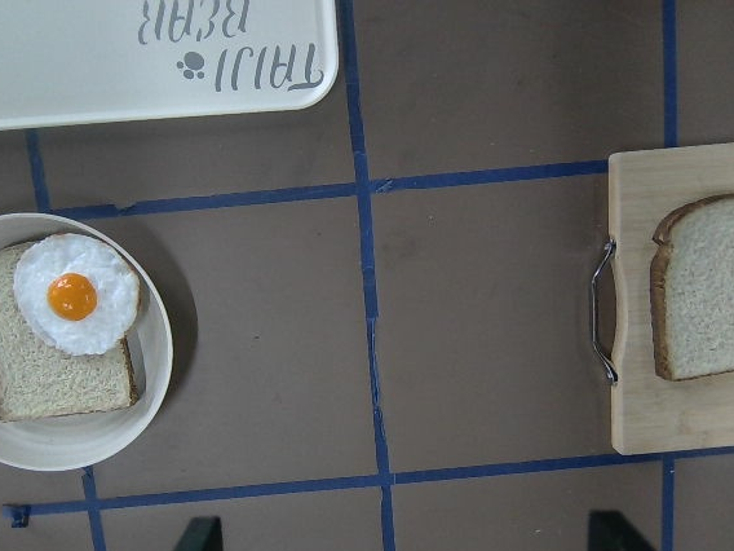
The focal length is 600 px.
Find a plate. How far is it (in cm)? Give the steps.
Pixel: (65, 442)
Endpoints: (56, 216), (56, 470)
Span in pixels = 470 - 216 = 254 px
True span ≈ 19.7 cm
Distance = focal length · true span / span in pixels = 600 · 19.7 / 254 = 46.5 cm
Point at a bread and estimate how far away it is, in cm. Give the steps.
Pixel: (708, 268)
Endpoints: (708, 198), (708, 374)
Span in pixels = 374 - 198 = 176 px
True span ≈ 13.3 cm
Distance = focal length · true span / span in pixels = 600 · 13.3 / 176 = 45.3 cm
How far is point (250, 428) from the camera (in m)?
0.491
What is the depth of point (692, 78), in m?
0.451
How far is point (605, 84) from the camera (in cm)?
45.1
